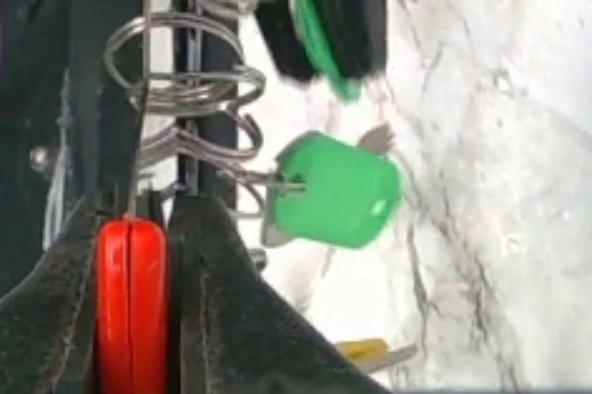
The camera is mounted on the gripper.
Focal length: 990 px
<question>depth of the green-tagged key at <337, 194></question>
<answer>19.3 cm</answer>
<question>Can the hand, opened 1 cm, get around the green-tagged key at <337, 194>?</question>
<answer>no</answer>
